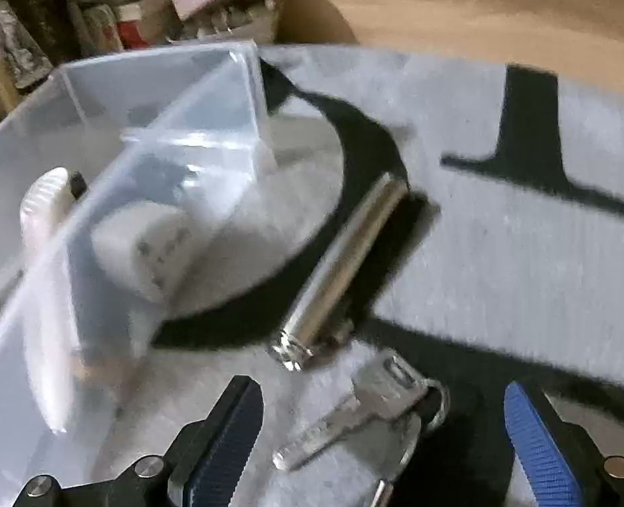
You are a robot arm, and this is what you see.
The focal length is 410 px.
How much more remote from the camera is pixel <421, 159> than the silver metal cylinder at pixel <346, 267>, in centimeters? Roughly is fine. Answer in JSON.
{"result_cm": 5}
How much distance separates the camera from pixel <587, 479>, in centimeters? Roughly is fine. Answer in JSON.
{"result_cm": 6}
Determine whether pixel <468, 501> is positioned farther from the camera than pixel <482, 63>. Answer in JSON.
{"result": false}
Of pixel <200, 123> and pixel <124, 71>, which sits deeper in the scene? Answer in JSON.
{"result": "pixel <124, 71>"}
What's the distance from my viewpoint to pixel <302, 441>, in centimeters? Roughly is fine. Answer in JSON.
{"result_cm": 13}
